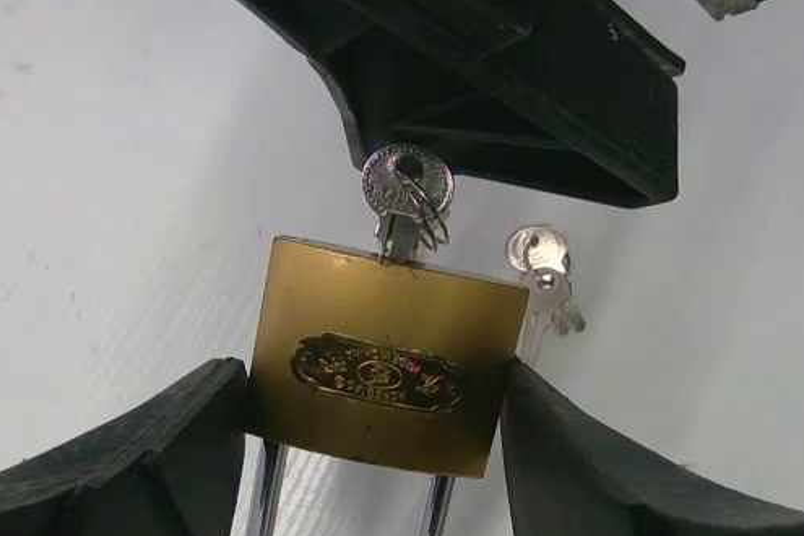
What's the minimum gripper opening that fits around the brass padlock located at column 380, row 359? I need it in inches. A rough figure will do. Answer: 2 in
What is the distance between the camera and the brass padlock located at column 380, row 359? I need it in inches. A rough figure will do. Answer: 5 in
